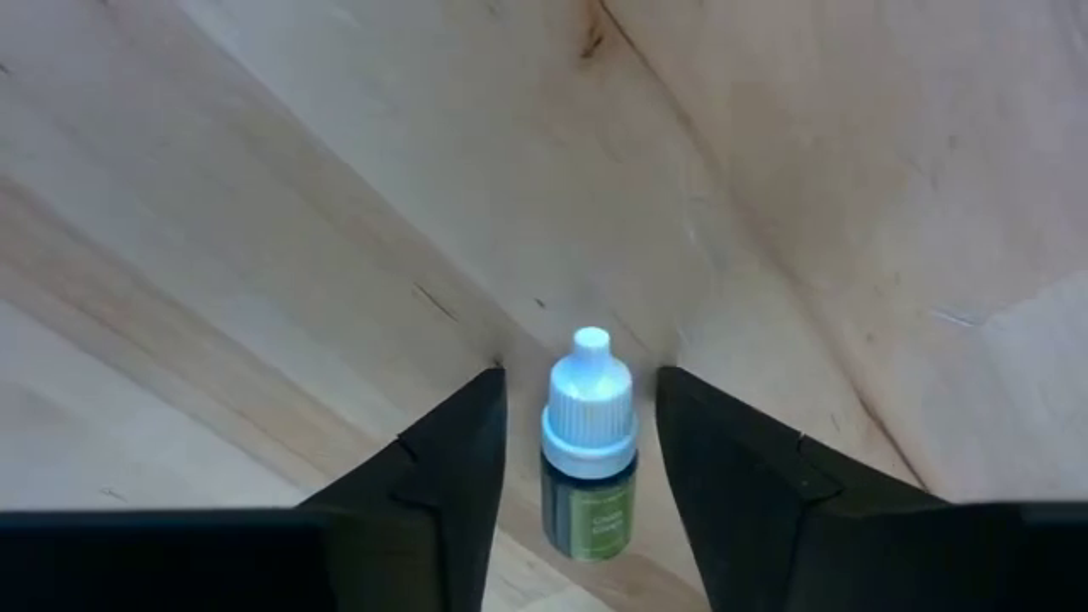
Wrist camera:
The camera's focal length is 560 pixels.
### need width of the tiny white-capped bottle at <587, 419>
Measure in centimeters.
1.7 centimeters.

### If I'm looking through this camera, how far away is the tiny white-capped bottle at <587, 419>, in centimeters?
9.4 centimeters.

